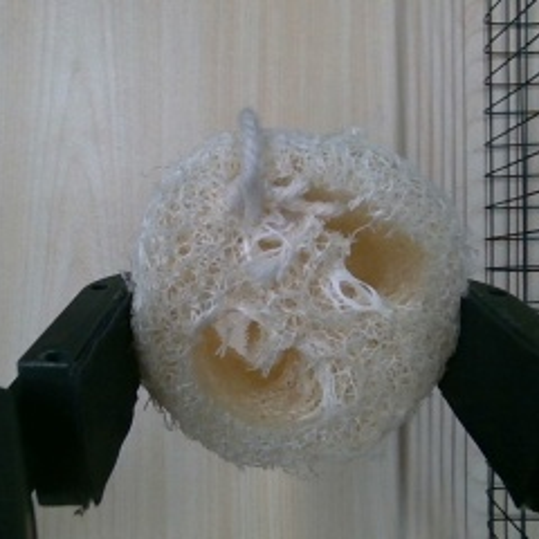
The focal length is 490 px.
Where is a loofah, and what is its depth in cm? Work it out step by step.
Pixel: (299, 281)
Edge pixels: (262, 466), (328, 135)
Span in the image = sqrt((328 - 262)^2 + (466 - 135)^2) = 338 px
Physical span ≈ 5.7 cm
Distance from the camera = focal length * physical span / span in the image = 490 * 5.7 / 338 = 8.3 cm
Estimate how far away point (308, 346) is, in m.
0.080
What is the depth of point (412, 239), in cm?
8.3
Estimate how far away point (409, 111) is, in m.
0.208
